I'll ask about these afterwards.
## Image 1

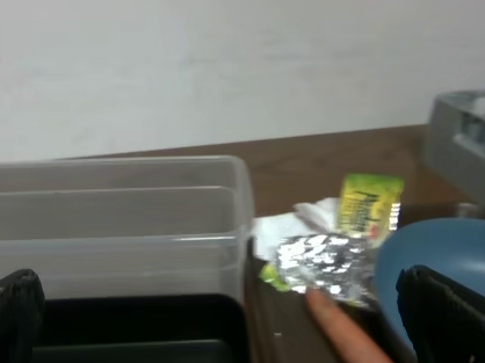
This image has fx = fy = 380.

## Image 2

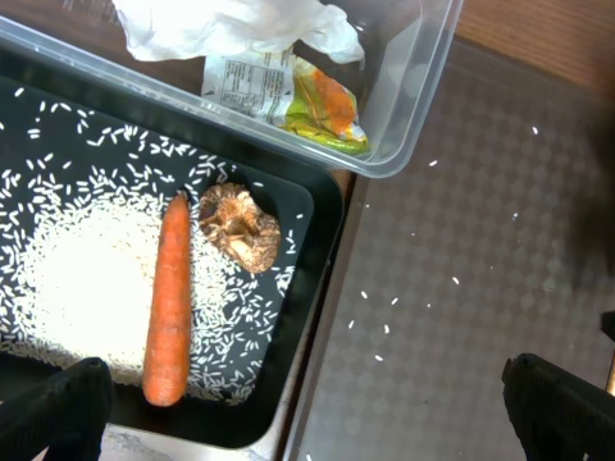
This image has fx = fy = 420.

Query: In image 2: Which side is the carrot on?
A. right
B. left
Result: B
